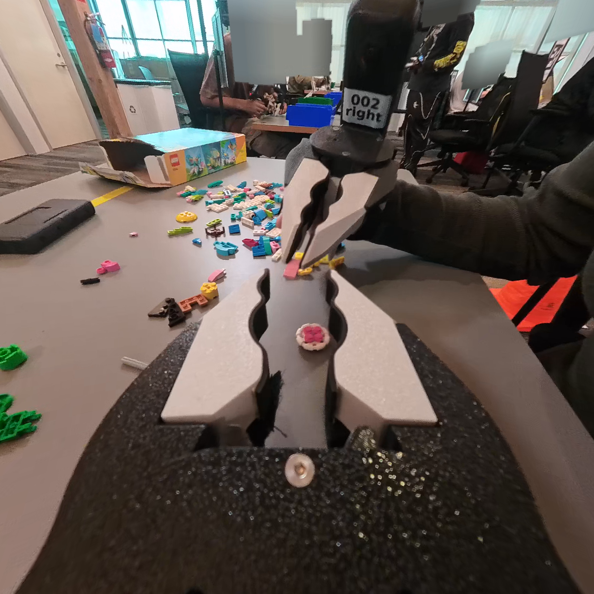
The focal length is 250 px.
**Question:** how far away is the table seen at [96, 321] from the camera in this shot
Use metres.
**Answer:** 0.223 m

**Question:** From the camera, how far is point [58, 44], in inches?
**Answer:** 133.9 in

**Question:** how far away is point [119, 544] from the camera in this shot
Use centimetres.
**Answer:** 4.1 cm

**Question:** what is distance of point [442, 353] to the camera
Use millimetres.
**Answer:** 211 mm

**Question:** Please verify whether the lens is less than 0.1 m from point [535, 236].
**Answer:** no

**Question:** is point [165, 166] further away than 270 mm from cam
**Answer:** yes

